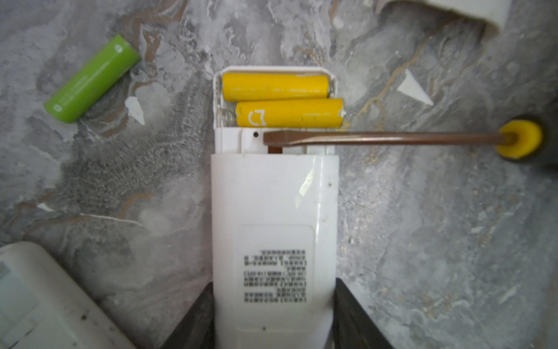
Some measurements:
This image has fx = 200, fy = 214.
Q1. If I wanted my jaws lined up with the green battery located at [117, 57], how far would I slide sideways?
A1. 0.063 m to the left

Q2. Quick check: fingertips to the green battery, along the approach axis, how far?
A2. 0.033 m

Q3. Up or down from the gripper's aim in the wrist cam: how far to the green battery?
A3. 0.094 m up

